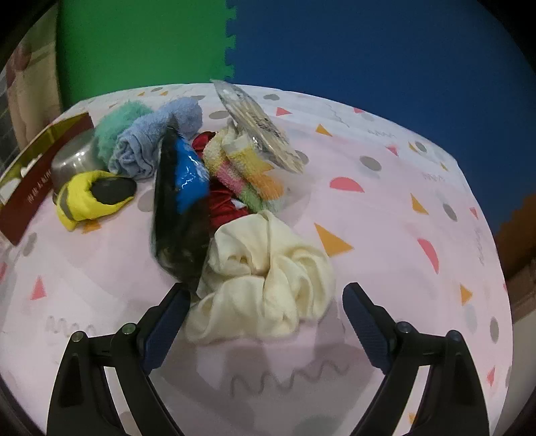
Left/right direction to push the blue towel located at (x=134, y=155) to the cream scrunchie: right.
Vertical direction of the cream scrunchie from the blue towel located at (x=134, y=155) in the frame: down
